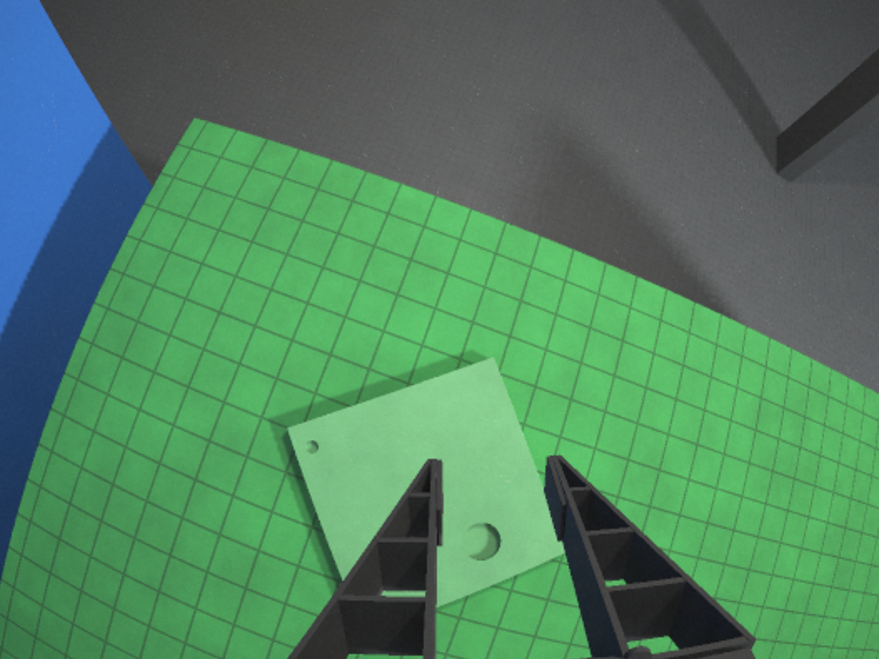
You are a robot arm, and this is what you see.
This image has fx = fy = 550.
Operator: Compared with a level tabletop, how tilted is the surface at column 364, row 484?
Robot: 0 deg.
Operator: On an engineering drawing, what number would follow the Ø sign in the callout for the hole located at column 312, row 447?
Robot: 0.4 inches.
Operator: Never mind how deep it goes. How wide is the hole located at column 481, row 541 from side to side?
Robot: 1.3 inches.
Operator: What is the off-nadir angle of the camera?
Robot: 16 deg.
